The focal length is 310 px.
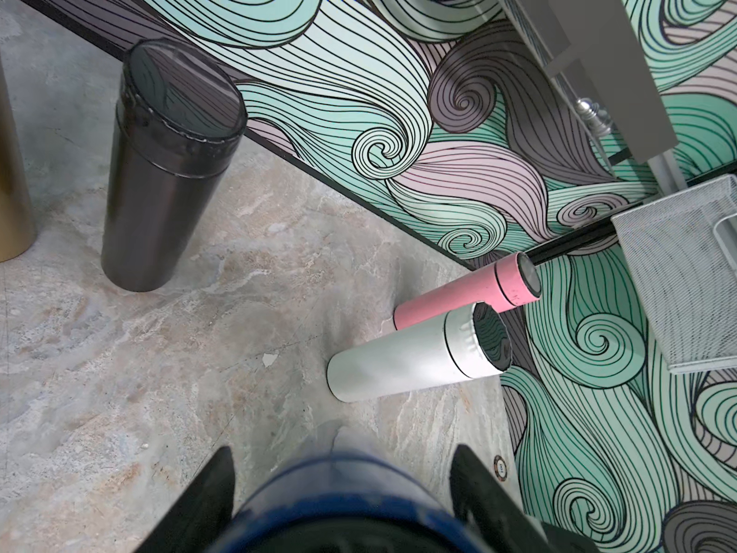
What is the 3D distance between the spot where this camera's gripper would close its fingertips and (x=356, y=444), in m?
0.359

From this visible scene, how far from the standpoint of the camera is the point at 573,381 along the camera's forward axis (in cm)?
69.0

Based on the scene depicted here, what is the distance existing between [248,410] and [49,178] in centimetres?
30.0

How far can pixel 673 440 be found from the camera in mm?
565

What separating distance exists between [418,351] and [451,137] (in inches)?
15.16

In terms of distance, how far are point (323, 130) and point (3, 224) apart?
1.367 ft

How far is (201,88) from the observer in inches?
6.59

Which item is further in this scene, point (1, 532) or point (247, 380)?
point (247, 380)

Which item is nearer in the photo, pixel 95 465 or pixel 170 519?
pixel 170 519

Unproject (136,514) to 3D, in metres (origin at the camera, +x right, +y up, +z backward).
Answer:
(-0.199, -0.190, -0.244)

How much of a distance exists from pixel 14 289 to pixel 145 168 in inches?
7.89

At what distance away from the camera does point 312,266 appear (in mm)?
471

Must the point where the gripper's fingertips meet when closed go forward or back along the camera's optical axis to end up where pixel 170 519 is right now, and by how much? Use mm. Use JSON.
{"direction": "back", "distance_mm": 30}

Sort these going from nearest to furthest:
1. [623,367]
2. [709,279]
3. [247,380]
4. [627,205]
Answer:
[247,380], [709,279], [623,367], [627,205]

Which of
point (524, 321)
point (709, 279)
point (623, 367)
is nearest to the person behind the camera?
point (709, 279)

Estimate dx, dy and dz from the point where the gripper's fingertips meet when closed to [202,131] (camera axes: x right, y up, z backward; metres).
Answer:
(-0.081, 0.125, -0.066)

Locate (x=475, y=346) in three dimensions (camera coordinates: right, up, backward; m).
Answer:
(0.090, -0.057, -0.275)

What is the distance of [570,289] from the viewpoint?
74.1 cm

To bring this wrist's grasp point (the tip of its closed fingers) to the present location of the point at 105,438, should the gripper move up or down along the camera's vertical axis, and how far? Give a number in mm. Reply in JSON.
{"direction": "down", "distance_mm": 80}

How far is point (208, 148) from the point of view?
0.166 m

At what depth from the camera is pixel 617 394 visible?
63.3cm

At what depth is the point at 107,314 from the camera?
27.8 cm

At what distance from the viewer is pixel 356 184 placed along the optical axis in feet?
2.033

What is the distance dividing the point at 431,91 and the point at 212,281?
0.406 meters

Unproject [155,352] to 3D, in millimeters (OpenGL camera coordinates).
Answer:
(-216, -72, -294)

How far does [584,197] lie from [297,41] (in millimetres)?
610
